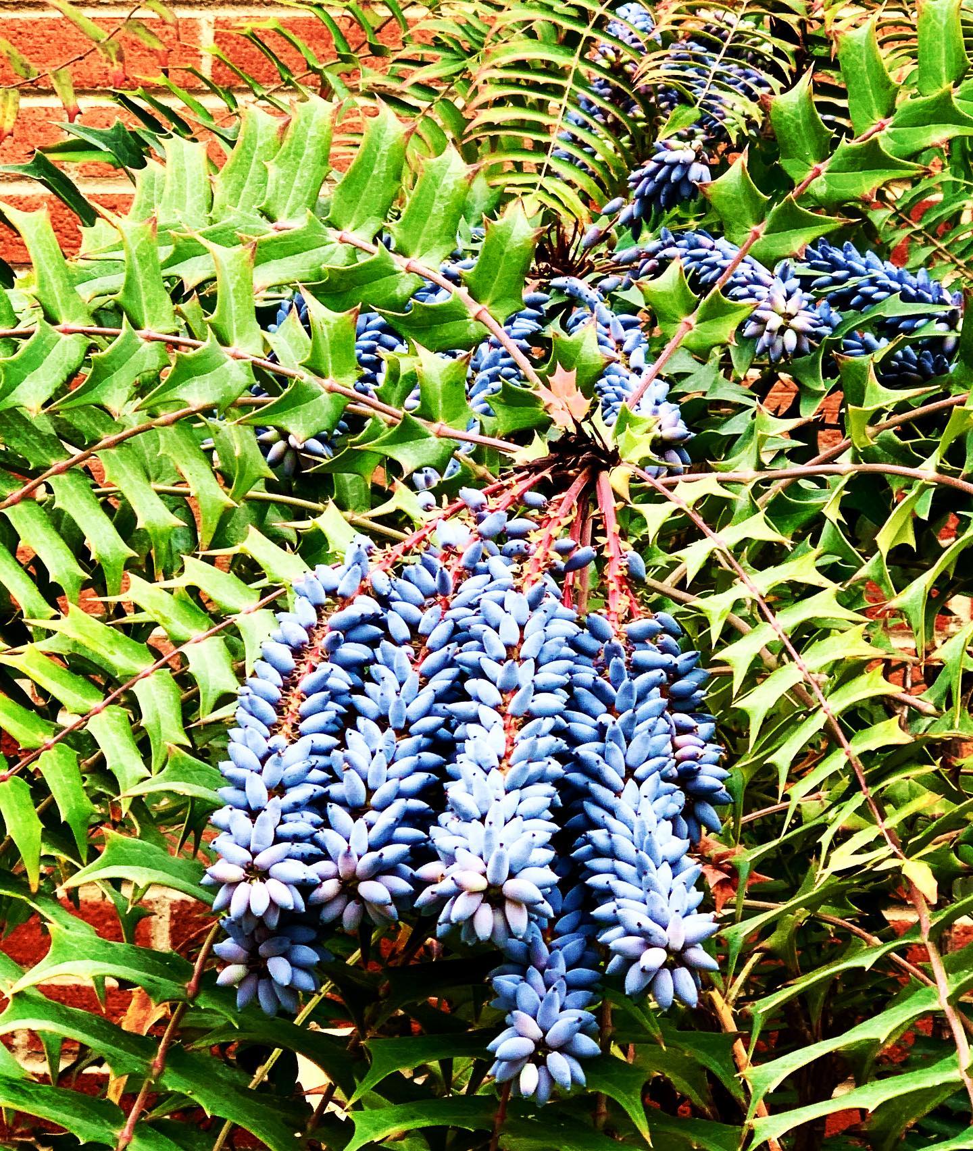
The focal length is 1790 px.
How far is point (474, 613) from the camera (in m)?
0.727
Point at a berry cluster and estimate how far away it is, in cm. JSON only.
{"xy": [477, 776], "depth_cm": 66.6}
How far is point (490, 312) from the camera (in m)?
0.900
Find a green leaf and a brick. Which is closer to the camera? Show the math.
Green leaf: at (109, 964), depth ≈ 76.8 cm
Brick: at (284, 48), depth ≈ 161.1 cm
Compare the depths: 76.8 < 161.1
Answer: green leaf
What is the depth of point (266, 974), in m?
0.704
